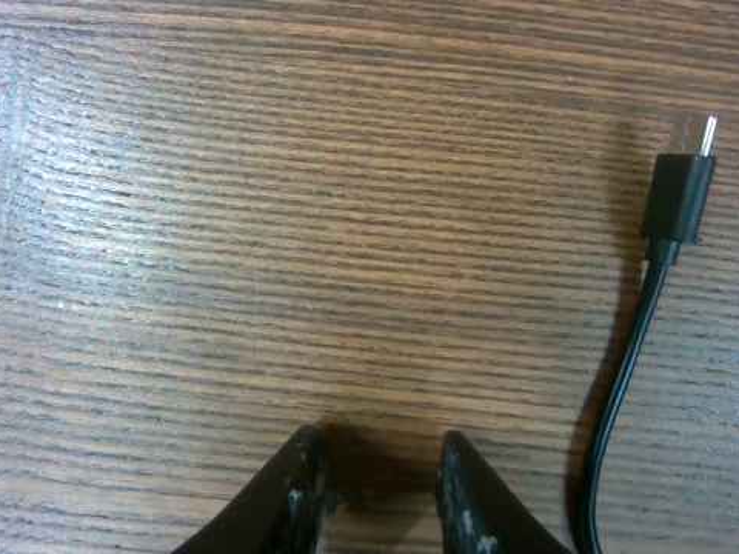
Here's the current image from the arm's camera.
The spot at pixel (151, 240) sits 9.9 cm from the camera.
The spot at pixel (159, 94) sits 9.9 cm from the camera.
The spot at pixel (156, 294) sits 9.9 cm from the camera.
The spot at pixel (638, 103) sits 9.9 cm from the camera.
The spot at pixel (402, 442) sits 9.9 cm from the camera.
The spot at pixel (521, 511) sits 6.3 cm from the camera.
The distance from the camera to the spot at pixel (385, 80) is 9.9 cm.
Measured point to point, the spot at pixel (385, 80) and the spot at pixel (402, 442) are 7.2 cm apart.
